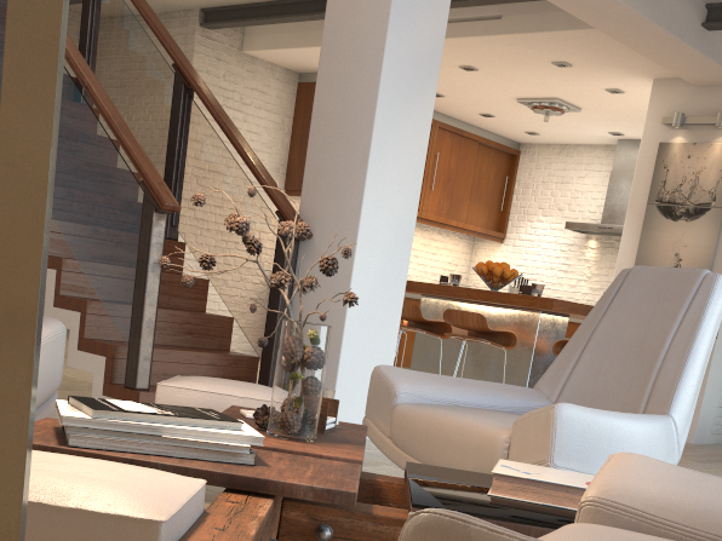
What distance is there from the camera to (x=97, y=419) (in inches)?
77.8

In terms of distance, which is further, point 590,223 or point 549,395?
point 590,223

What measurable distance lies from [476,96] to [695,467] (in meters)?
5.21

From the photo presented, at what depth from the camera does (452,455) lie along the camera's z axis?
329cm

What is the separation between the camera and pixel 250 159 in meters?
6.04

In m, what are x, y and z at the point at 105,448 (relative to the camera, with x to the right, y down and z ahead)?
(-0.48, 0.33, 1.97)

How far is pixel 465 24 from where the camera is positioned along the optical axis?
8.91m

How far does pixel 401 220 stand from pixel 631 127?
6.27 m

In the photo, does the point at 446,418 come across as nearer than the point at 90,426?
No

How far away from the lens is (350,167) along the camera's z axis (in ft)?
18.6

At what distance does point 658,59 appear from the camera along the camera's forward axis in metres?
8.43

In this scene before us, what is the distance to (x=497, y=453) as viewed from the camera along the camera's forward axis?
10.2 feet

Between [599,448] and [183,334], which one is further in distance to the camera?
[183,334]

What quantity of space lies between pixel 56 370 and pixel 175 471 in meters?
1.84

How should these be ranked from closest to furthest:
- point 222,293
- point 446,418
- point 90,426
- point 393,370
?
point 90,426 < point 446,418 < point 393,370 < point 222,293

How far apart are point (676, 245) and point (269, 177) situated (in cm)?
422

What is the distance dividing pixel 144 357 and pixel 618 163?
813 cm

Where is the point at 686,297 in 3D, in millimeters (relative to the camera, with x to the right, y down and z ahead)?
(1090, 97, 3681)

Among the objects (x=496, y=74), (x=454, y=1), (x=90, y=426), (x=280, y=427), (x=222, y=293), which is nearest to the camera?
(x=90, y=426)

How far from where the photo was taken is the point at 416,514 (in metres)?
1.05

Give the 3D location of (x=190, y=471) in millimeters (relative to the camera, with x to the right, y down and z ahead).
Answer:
(-316, 365, 1932)

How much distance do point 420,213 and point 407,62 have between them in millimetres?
6353

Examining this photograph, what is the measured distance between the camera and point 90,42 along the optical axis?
282 inches
